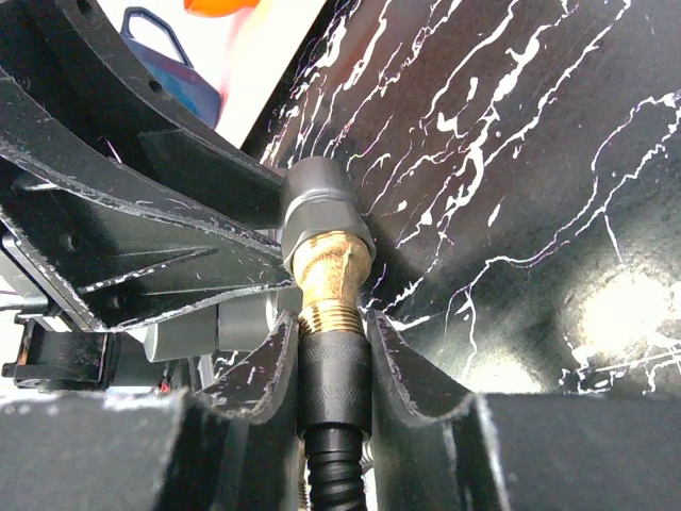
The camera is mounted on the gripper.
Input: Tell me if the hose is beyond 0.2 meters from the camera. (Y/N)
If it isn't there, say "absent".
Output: N
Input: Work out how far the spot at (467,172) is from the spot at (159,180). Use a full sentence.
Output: The 3D distance between the spot at (467,172) and the spot at (159,180) comes to 0.139 meters.
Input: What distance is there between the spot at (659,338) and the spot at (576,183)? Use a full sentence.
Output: Taking depth into account, the spot at (659,338) and the spot at (576,183) are 0.061 meters apart.
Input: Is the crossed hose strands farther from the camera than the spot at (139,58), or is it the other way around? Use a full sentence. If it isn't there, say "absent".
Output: absent
